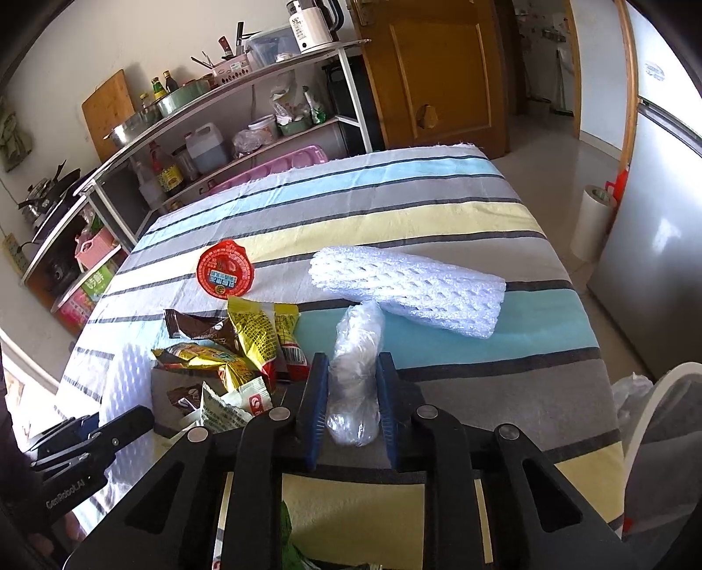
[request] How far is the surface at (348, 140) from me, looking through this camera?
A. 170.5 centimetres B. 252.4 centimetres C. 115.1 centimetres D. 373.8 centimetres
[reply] C.
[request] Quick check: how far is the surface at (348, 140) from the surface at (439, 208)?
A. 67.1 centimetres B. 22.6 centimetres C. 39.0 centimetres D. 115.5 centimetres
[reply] D.
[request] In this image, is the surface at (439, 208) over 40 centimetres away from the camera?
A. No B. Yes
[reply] A.
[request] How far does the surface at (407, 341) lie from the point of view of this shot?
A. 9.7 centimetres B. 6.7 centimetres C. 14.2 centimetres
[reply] C.
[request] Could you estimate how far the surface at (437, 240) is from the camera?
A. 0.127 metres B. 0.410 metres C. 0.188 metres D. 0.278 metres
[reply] C.
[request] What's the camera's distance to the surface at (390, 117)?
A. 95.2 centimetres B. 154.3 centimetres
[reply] A.
